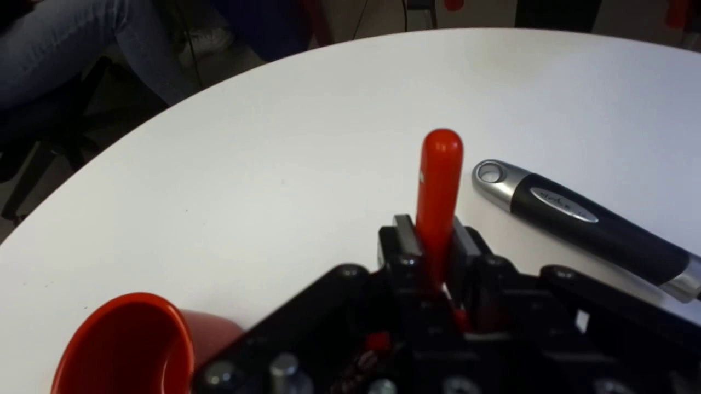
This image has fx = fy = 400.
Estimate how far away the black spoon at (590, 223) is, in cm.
22.6
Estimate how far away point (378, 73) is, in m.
0.337
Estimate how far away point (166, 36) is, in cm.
107.3
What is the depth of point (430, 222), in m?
0.148
